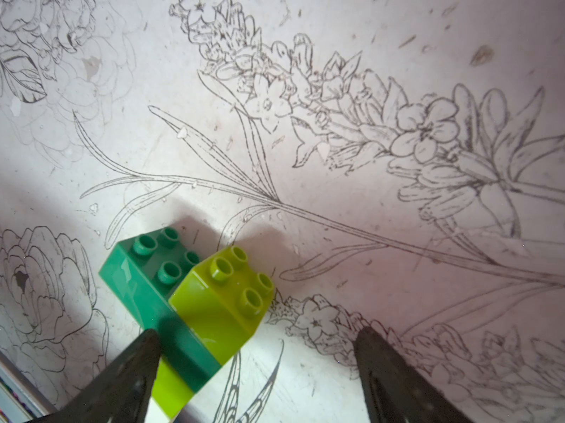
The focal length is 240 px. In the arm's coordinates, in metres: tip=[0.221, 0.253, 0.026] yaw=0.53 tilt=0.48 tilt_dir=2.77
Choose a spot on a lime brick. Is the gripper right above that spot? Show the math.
Lime brick: at (229, 303)
Spot straight below the gripper: (272, 315)
Offset right in the picture ~ -0.009 m
Offset up in the picture ~ 0.018 m
Picture right, in the arm's axes = (cos(yaw), sin(yaw)) = (cos(0.53), sin(0.53)) = (0.863, 0.506)
Picture up, in the arm's axes = (-sin(yaw), cos(yaw)) = (-0.506, 0.863)
Move = offset right * picture right + offset up * picture up = -0.009 * (0.863, 0.506) + 0.018 * (-0.506, 0.863) = (-0.017, 0.011) m
Target = tip + move = (0.221, 0.253) + (-0.017, 0.011) = (0.204, 0.264) m
Length of the move = sqrt((-0.017)**2 + 0.011**2) = 0.02025 m
Lined up (within 0.02 m)? 0.02025 >= 0.02, so no
